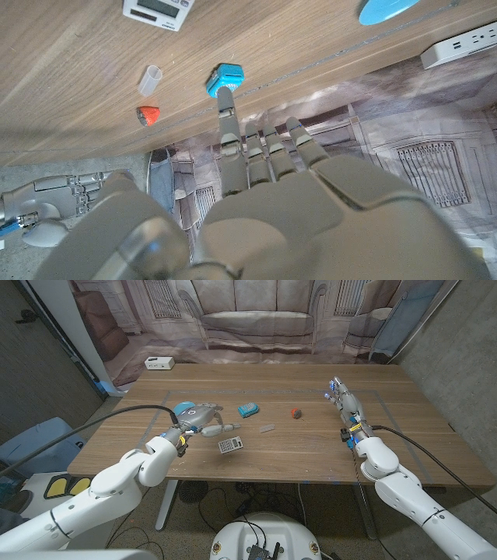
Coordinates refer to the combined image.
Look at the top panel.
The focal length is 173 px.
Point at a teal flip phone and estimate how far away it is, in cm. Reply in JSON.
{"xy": [226, 79], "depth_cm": 30.9}
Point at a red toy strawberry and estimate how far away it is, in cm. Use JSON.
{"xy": [147, 115], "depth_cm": 39.8}
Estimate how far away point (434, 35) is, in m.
0.41
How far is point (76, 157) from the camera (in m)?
0.75
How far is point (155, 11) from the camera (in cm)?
17.4
